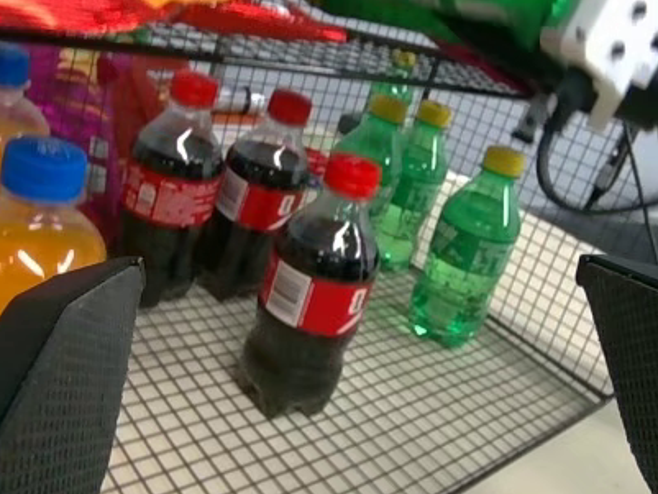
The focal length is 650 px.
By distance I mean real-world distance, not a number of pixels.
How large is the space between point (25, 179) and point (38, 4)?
8.0cm

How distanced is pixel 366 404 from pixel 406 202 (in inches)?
7.18

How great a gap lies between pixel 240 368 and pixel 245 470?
0.081 m

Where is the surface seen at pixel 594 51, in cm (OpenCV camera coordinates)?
(11.5, -8.5, 27.9)

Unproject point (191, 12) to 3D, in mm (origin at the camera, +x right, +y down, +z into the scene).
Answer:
(-40, -68, 183)

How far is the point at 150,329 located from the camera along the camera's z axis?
411 millimetres

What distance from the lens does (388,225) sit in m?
0.546

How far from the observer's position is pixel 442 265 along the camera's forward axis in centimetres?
47.6

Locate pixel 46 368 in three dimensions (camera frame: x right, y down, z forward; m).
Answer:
(-0.030, 0.013, 0.067)

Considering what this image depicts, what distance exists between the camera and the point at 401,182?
530mm

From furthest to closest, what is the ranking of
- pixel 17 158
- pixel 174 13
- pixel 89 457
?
1. pixel 17 158
2. pixel 174 13
3. pixel 89 457

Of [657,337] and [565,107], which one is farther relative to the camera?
[565,107]

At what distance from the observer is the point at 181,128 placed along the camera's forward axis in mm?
380

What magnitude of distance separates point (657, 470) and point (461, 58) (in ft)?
0.876

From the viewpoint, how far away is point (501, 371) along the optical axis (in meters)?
0.504

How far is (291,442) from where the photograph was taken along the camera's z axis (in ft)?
1.200

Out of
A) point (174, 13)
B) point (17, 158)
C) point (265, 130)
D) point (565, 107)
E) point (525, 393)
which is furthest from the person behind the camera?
point (525, 393)

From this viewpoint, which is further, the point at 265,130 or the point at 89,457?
the point at 265,130

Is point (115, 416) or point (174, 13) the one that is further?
point (174, 13)

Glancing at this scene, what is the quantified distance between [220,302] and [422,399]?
0.154 meters

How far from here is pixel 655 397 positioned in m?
0.084

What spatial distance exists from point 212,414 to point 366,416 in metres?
0.099

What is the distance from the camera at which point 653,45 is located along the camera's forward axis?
0.301 meters
